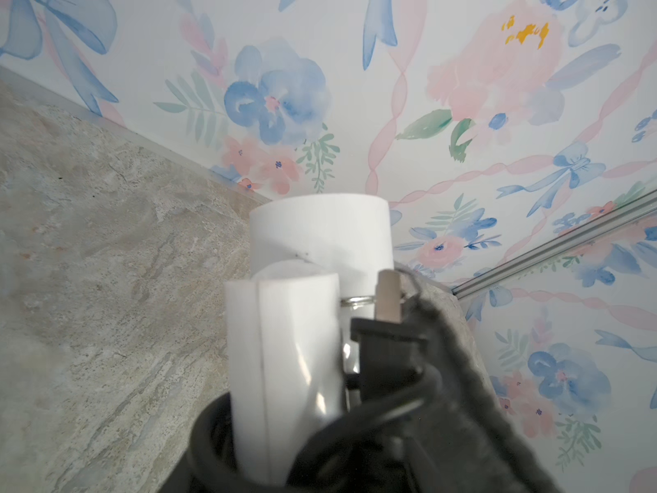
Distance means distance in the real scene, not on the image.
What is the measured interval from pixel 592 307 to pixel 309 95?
81.2cm

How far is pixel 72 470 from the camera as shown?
0.19m

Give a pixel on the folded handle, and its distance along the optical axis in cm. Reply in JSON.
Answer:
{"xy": [281, 362], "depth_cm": 6.6}

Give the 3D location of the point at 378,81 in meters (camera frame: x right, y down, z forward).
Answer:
(0.070, -0.223, 0.413)

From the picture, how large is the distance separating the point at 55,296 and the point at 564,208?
94.3 cm

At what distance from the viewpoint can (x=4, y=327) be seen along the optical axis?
0.20 meters

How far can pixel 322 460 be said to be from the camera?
0.06 metres

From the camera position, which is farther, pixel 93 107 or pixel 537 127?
pixel 537 127

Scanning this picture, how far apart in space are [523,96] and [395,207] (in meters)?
0.26

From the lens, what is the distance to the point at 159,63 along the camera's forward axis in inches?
13.43

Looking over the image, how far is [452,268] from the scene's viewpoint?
84.6 centimetres

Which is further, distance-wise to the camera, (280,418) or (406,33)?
(406,33)

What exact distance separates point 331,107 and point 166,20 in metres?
0.23

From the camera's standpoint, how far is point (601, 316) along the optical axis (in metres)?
0.71

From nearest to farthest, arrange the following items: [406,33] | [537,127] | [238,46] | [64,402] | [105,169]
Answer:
[64,402] → [105,169] → [238,46] → [406,33] → [537,127]

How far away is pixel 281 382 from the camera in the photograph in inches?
2.58

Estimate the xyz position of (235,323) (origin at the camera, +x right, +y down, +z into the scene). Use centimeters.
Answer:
(-2.4, 1.9, 6.9)

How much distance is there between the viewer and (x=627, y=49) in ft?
1.47
